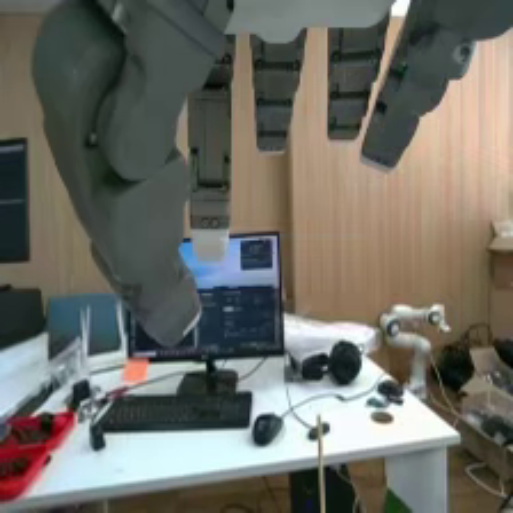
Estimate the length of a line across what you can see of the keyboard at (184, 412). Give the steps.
Physical span ≈ 43.4 cm
Edges: (103, 416), (250, 410)
Span in the image = √((250 - 103)² + (416 - 410)²) = 147 px
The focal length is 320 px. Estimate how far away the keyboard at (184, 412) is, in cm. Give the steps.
Depth = focal length · physical span / span in the image = 320 · 43.4 / 147 = 94.5 cm
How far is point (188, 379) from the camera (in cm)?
112.9
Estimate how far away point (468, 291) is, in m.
2.901
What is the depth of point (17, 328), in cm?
111.5
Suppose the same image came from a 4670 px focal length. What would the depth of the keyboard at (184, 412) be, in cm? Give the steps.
Depth = focal length · physical span / span in the image = 4670 · 43.4 / 147 = 1378.8 cm
